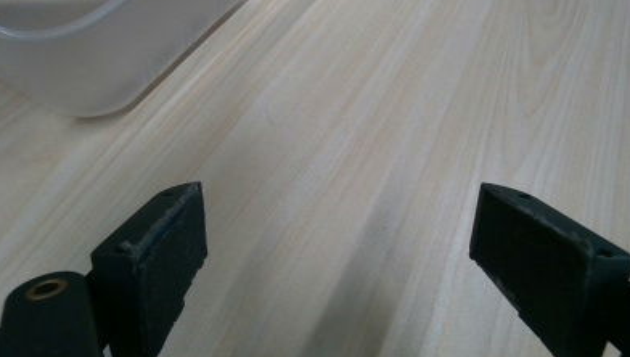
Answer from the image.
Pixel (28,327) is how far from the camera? approx. 5 cm
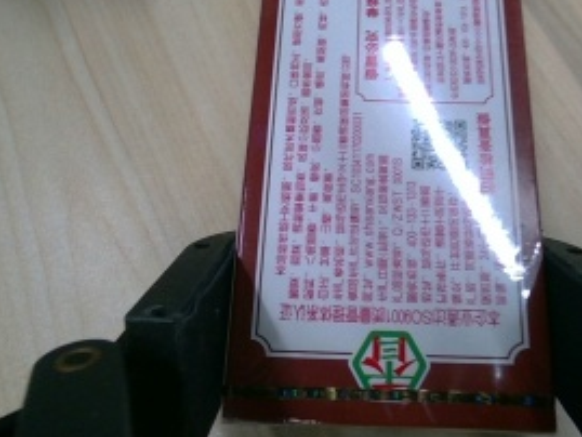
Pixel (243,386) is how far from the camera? approx. 8 cm
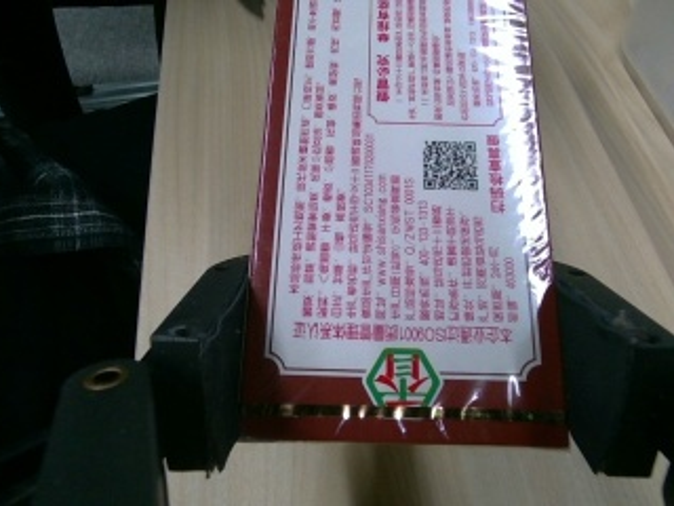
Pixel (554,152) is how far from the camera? approx. 20 cm
